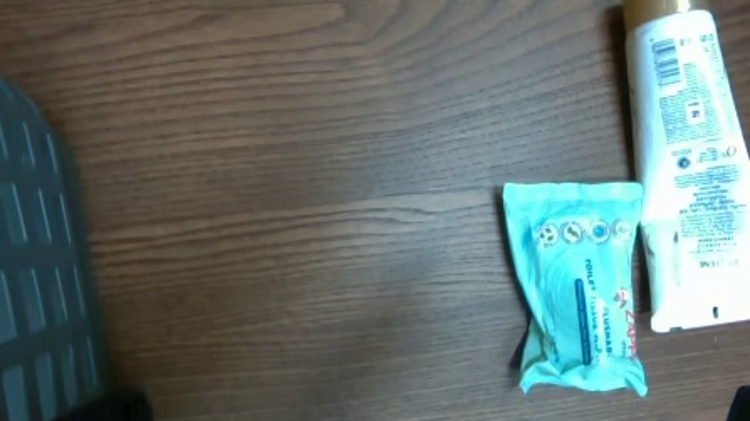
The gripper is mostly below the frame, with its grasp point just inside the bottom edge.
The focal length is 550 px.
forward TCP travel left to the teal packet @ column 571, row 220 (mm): 221
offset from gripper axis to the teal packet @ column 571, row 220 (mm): 83 right and 69 down
